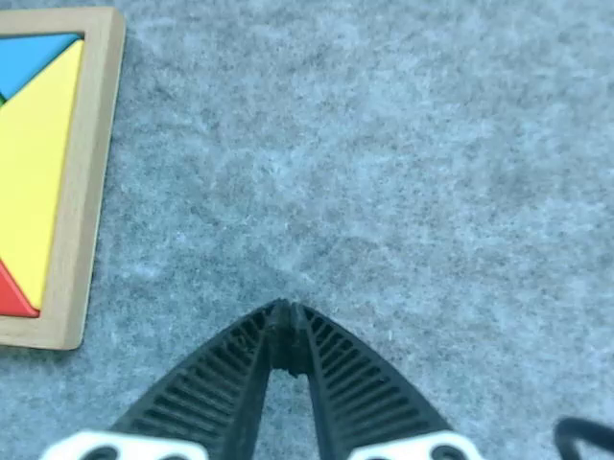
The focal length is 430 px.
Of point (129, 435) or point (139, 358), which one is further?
point (139, 358)

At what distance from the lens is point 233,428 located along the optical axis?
0.275 ft

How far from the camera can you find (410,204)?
0.14 meters

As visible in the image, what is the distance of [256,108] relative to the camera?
0.485 ft

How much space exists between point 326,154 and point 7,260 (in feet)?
0.36

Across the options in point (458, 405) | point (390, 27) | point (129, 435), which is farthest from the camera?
point (390, 27)

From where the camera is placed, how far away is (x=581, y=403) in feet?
0.40

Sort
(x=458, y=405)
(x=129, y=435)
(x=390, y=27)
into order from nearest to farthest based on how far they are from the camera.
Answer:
(x=129, y=435) < (x=458, y=405) < (x=390, y=27)

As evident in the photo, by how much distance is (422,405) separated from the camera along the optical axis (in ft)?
0.29

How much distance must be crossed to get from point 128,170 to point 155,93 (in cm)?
2.9

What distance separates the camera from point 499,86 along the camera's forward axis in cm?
13.7

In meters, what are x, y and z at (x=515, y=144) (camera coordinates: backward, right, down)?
(-0.134, 0.061, -0.027)

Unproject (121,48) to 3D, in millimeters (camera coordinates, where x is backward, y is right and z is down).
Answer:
(-154, -70, -65)

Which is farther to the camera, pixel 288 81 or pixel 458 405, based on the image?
pixel 288 81

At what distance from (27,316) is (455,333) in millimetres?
134

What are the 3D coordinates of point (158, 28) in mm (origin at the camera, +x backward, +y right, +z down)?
(-159, -58, -74)

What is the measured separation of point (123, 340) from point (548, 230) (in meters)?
0.14

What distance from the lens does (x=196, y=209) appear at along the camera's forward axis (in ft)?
0.48

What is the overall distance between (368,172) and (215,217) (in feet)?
0.17

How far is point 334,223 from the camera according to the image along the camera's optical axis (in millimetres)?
138

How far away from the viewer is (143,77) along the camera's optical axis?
157 millimetres
